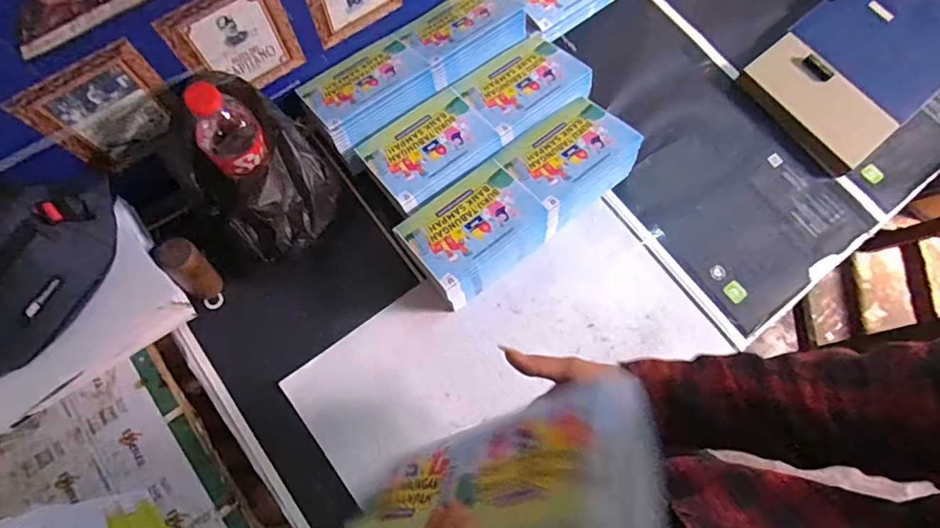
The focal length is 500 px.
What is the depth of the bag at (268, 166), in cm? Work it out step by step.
Edge pixels: (185, 87), (329, 224)
Real span ≈ 22.7 cm
Span in the image = √((329 − 185)² + (224 − 87)²) = 199 px
Distance from the camera = focal length × real span / span in the image = 500 × 22.7 / 199 = 57.0 cm
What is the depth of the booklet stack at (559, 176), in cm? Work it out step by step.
Edge pixels: (527, 189), (623, 121)
Real span ≈ 15.2 cm
Span in the image = √((623 − 527)² + (189 − 121)²) = 118 px
Distance from the camera = focal length × real span / span in the image = 500 × 15.2 / 118 = 64.4 cm
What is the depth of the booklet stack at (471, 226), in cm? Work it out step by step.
Edge pixels: (426, 271), (531, 191)
Real span ≈ 16.3 cm
Span in the image = √((531 − 426)² + (271 − 191)²) = 132 px
Distance from the camera = focal length × real span / span in the image = 500 × 16.3 / 132 = 61.7 cm
